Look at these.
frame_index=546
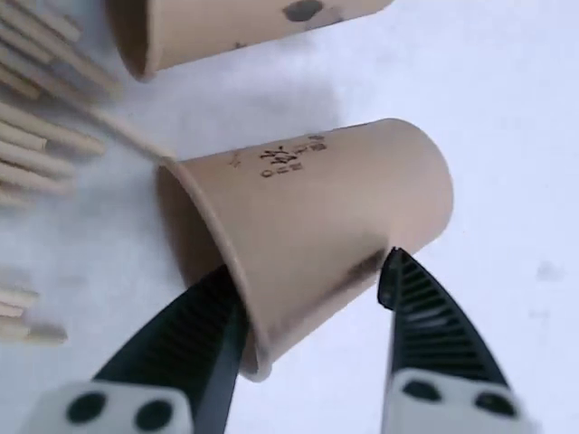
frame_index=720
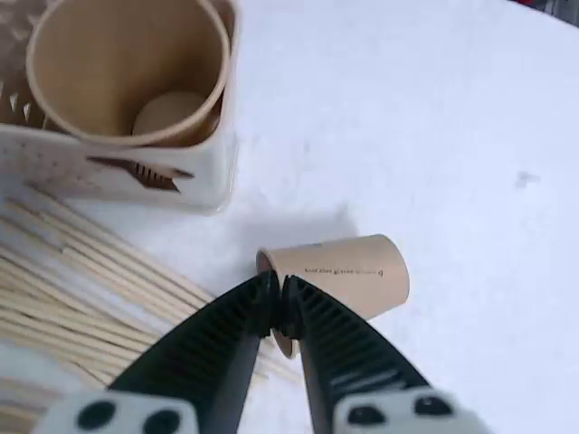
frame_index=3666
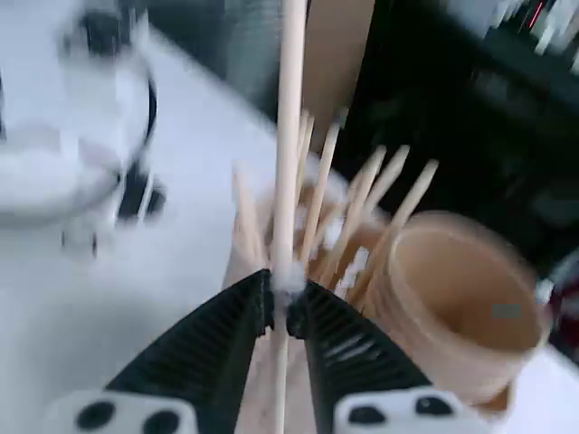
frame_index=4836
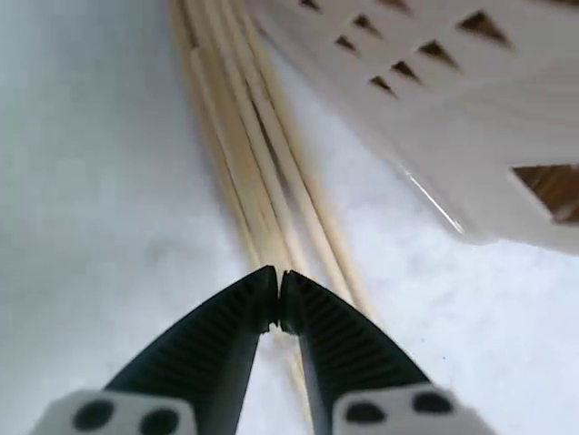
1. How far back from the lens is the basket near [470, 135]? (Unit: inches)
4.1 in
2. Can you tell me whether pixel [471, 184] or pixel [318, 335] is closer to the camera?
Pixel [318, 335]
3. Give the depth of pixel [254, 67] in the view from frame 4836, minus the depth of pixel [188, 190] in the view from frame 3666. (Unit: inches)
-10.9 in
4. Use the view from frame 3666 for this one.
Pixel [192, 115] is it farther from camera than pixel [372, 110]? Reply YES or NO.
NO
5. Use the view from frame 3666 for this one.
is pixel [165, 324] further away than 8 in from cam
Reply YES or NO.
YES
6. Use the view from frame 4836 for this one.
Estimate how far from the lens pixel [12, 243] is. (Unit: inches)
5.4 in
